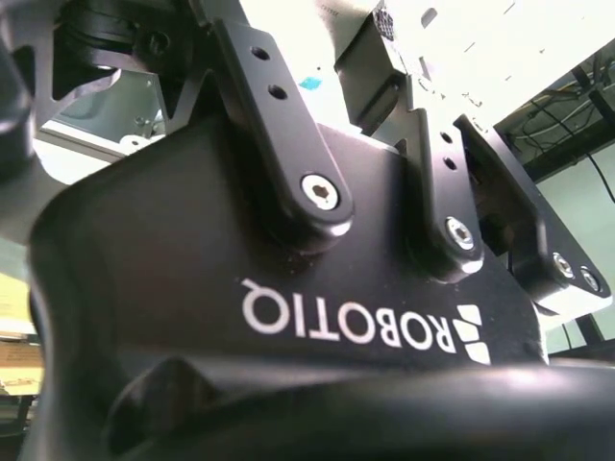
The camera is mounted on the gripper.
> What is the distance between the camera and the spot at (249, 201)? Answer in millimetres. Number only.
78
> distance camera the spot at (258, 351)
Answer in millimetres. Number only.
62
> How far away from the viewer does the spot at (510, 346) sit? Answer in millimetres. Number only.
89
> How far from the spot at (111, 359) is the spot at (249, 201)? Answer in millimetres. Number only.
38
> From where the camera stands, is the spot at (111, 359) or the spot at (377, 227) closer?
spot at (111, 359)
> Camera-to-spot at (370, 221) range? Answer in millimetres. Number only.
90
